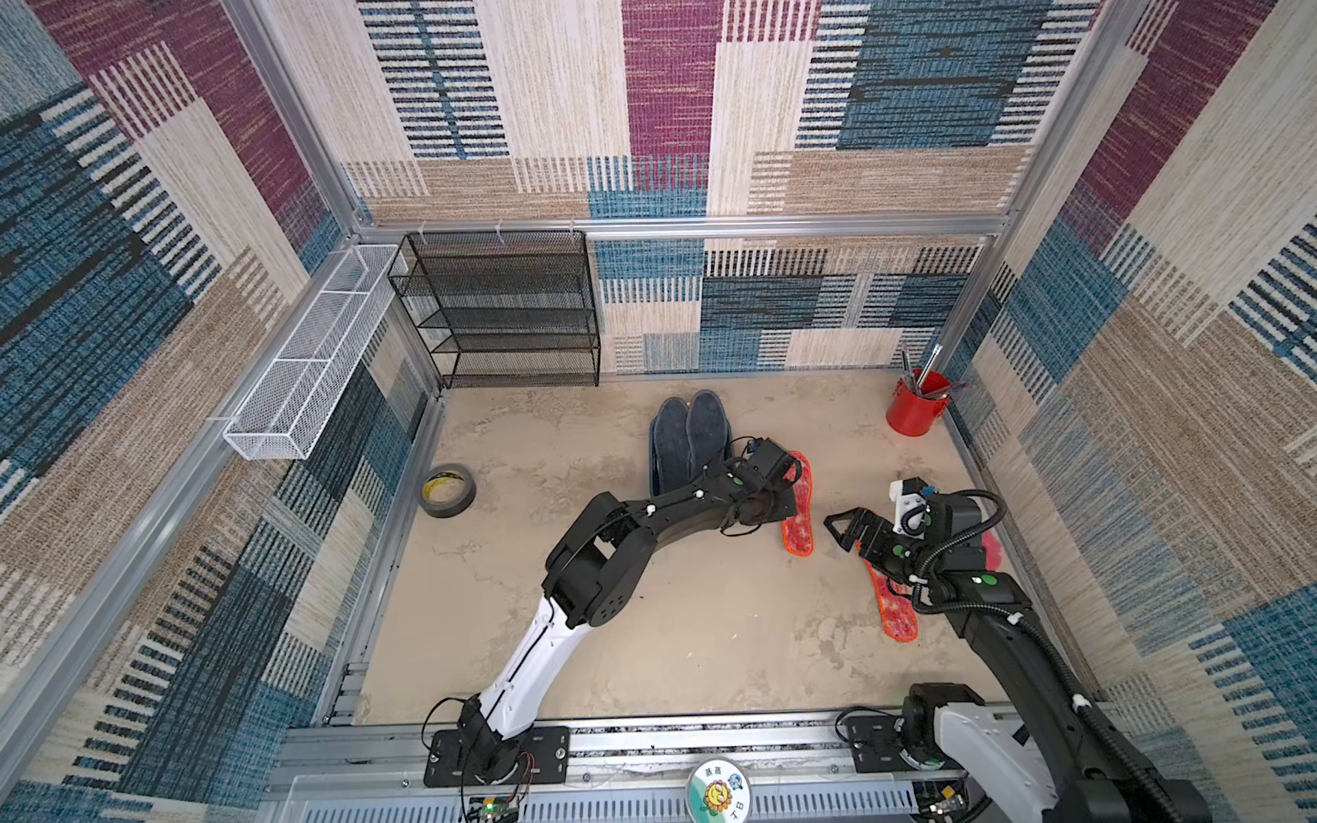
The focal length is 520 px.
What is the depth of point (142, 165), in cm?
57.1
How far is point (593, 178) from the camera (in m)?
0.904
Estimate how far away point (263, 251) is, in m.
0.742
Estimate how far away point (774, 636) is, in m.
0.852
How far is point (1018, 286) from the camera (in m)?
0.972
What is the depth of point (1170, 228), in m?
0.672
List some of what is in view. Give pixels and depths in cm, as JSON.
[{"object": "black wire shelf rack", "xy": [490, 304], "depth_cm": 110.5}, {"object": "roll of tape", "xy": [446, 490], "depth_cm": 104.2}, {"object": "red pen cup", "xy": [920, 398], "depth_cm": 104.4}, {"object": "white wire mesh basket", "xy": [291, 405], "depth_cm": 73.0}]
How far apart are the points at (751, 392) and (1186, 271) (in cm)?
72.9
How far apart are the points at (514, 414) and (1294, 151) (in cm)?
120.4
